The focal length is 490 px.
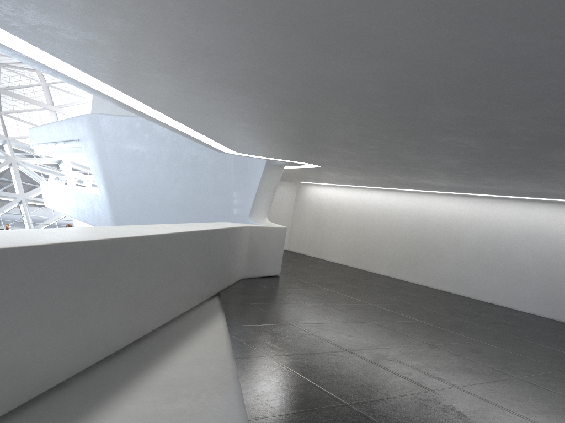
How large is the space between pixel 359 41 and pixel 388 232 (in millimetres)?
18439

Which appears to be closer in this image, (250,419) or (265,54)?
(265,54)

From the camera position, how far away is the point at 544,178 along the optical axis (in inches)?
442

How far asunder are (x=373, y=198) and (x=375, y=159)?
35.5ft

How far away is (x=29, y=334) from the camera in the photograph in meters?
5.01

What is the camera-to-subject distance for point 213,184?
21318 millimetres

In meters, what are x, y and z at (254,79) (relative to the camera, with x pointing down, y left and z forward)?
(-1.57, 0.34, 5.77)

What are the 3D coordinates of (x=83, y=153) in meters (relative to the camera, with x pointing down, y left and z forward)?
(-3.34, 11.42, 28.08)

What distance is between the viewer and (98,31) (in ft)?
15.5

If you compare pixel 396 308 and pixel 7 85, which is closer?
pixel 396 308

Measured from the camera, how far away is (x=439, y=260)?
775 inches

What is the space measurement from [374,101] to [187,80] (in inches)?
93.6

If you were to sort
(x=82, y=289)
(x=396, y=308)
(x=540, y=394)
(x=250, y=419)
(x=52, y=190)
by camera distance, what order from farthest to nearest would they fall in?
(x=52, y=190) > (x=396, y=308) > (x=540, y=394) > (x=82, y=289) > (x=250, y=419)

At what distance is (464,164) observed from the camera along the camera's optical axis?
10962mm

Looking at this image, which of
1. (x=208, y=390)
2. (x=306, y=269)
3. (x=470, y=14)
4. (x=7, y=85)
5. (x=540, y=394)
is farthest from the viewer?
(x=7, y=85)

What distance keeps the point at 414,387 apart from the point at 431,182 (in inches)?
376

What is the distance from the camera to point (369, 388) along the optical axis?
6.99m

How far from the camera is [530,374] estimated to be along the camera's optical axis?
898 centimetres

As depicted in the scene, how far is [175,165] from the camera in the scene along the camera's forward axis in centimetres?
2239

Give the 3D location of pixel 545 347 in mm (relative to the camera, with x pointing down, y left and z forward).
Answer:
(3203, -6192, 11524)

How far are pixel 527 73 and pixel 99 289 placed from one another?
17.9 feet

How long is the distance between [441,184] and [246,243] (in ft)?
21.7

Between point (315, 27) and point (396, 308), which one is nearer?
point (315, 27)
